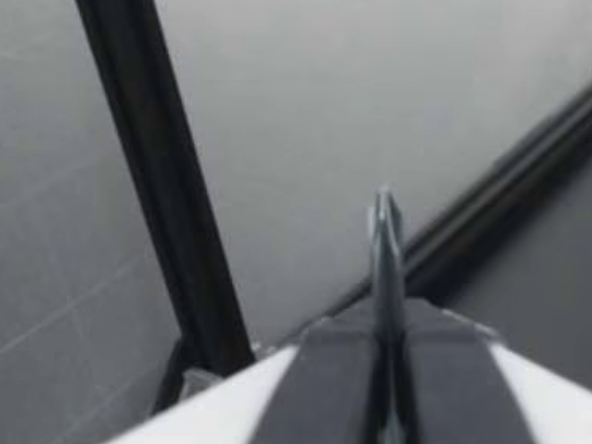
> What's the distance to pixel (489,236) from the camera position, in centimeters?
about 55.0 centimeters
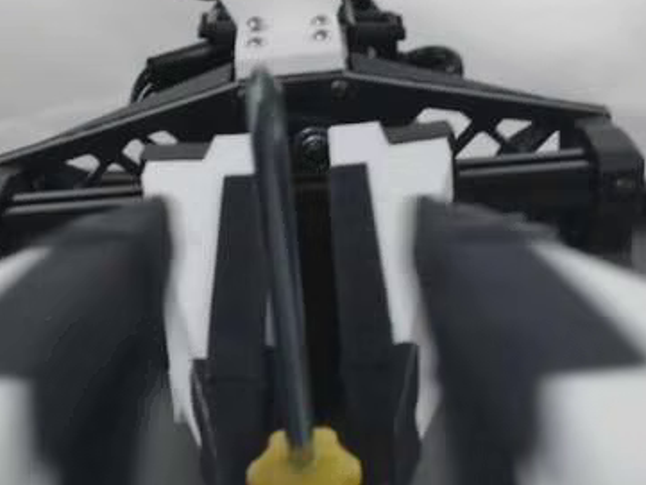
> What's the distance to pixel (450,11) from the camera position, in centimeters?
about 82.3 centimeters
